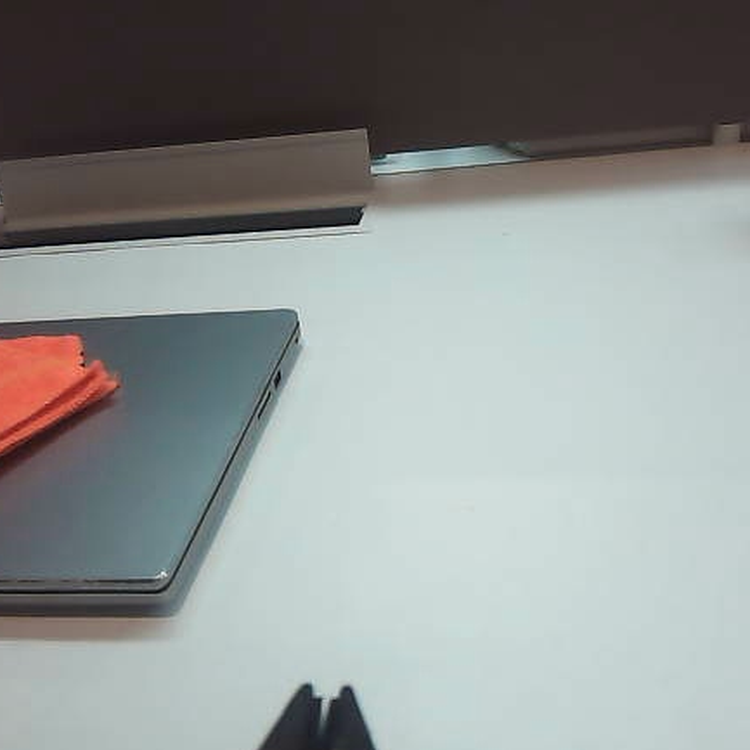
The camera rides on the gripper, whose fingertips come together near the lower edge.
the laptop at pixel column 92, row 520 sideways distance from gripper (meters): left 0.125
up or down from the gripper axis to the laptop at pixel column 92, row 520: down
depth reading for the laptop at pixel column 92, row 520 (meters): 0.331
